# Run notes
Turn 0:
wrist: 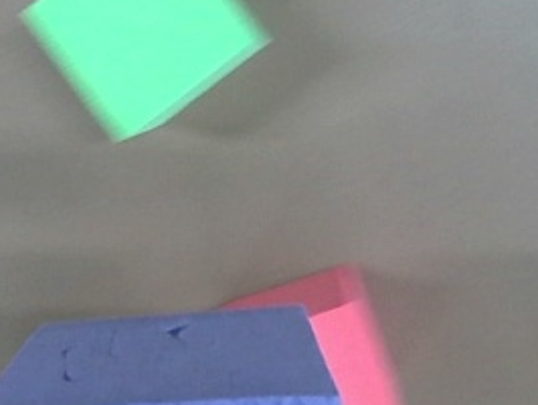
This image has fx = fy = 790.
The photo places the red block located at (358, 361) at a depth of 296 millimeters.
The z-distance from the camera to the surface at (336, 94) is 338 millimeters.
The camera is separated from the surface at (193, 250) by 353 millimeters.
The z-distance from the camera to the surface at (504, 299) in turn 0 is 349 millimeters.
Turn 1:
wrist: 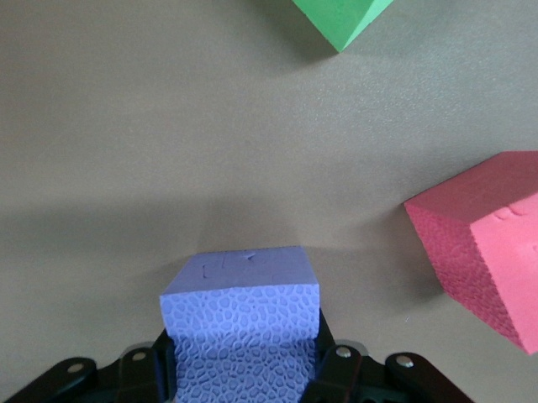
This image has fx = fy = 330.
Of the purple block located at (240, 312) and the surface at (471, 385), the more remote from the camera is the surface at (471, 385).
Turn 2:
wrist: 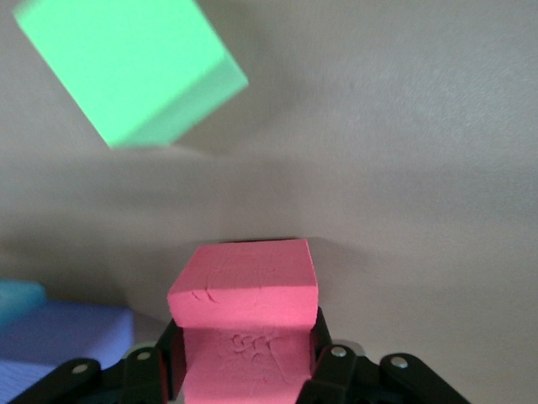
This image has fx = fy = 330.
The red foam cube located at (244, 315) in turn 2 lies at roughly 133 millimeters from the camera.
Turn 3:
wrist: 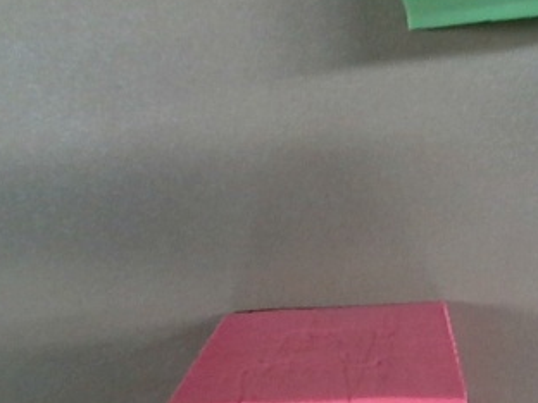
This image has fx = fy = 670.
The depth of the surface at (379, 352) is 149 millimeters.
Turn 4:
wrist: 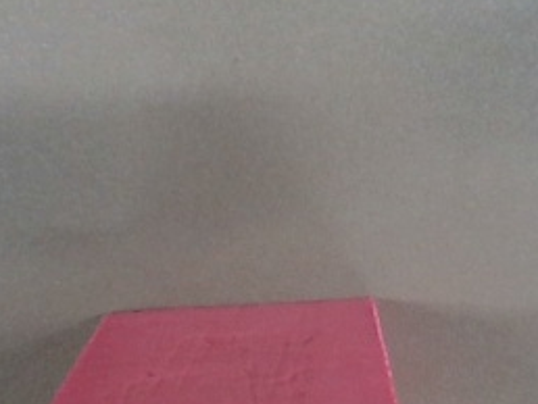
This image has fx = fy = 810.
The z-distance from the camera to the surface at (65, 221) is 183 millimeters.
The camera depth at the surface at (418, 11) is 170 millimeters.
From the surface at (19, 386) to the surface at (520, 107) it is 132 millimeters.
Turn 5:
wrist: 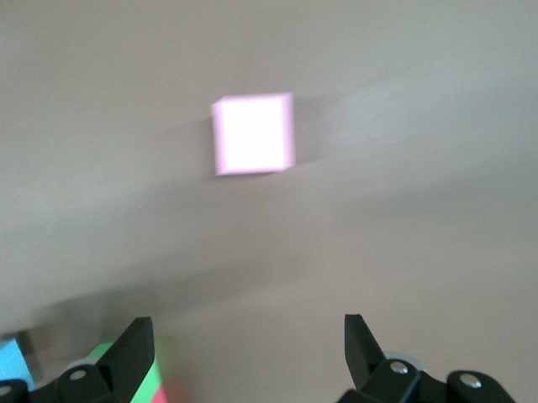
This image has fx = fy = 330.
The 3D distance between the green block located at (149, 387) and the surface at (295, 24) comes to 409 millimeters.
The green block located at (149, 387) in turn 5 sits 348 millimeters from the camera.
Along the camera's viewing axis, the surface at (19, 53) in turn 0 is 343 millimeters out.
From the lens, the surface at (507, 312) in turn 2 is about 197 millimeters away.
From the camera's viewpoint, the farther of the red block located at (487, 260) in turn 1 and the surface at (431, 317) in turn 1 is the surface at (431, 317) in turn 1.
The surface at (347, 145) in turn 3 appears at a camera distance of 178 millimeters.
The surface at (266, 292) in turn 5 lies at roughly 359 millimeters from the camera.
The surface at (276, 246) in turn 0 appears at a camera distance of 351 millimeters.
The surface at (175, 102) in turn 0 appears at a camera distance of 283 millimeters.
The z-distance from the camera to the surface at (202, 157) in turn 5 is 340 millimeters.
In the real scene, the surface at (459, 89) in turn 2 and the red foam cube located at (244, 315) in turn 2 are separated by 163 millimeters, point to point.
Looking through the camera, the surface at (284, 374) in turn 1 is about 121 millimeters away.
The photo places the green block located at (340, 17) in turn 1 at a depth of 136 millimeters.
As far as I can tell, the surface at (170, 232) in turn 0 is 353 millimeters from the camera.
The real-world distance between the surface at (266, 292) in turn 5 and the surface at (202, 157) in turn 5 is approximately 162 millimeters.
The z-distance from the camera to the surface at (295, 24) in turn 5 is 322 millimeters.
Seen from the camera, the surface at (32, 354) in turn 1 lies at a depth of 190 millimeters.
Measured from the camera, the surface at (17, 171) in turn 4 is 181 millimeters away.
